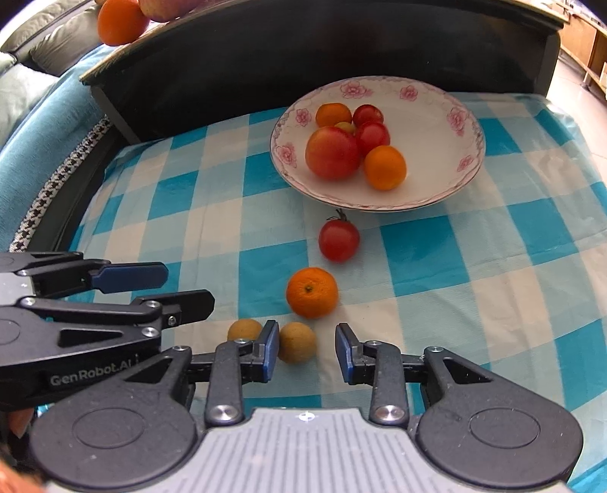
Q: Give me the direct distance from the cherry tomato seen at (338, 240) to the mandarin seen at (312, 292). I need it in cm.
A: 4.0
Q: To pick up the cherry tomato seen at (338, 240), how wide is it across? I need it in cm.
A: 2.9
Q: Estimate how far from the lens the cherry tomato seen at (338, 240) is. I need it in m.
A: 0.181
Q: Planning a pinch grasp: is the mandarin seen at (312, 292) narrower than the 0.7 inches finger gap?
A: No
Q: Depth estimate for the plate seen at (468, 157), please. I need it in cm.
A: 18.0
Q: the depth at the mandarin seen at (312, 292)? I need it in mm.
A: 166
